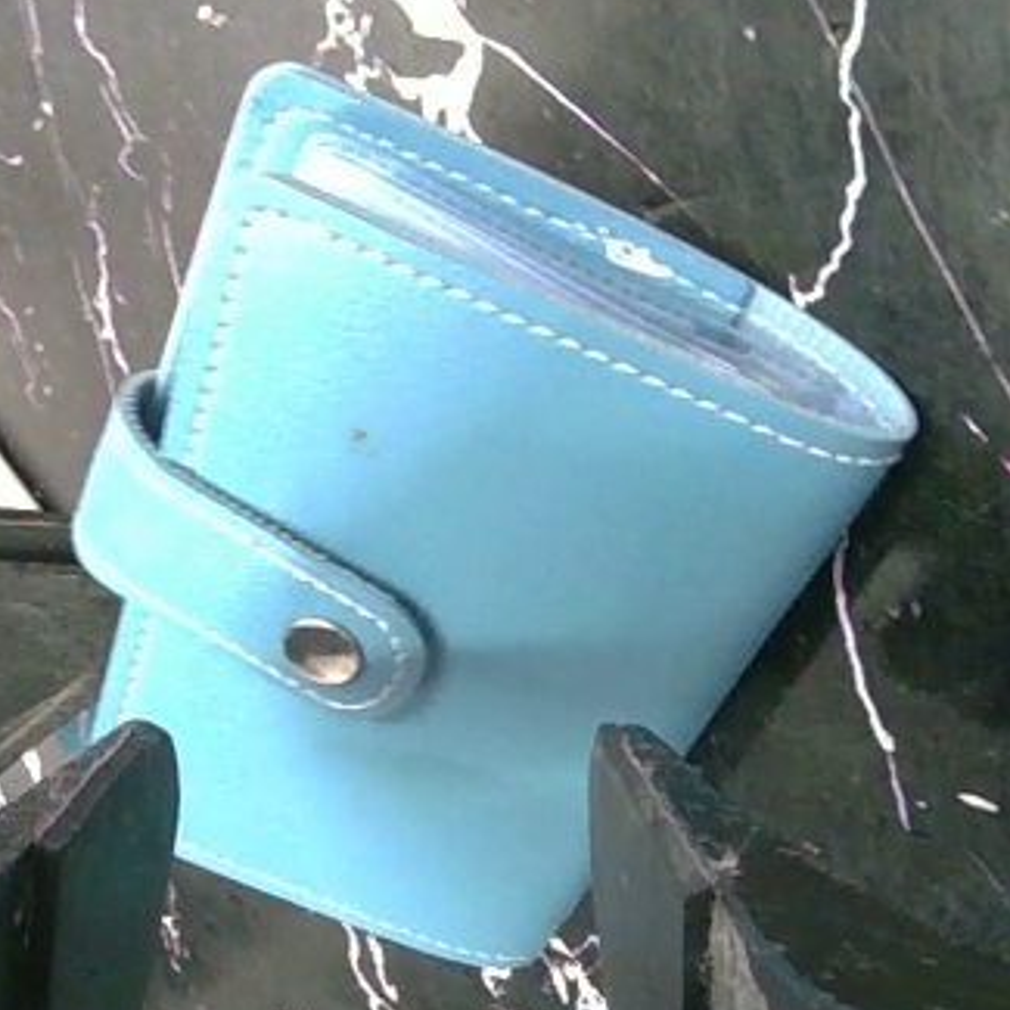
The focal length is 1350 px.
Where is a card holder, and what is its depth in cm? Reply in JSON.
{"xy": [492, 461], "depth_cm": 14.2}
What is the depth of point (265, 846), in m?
0.18
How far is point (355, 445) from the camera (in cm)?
14.4
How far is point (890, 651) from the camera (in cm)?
15.4
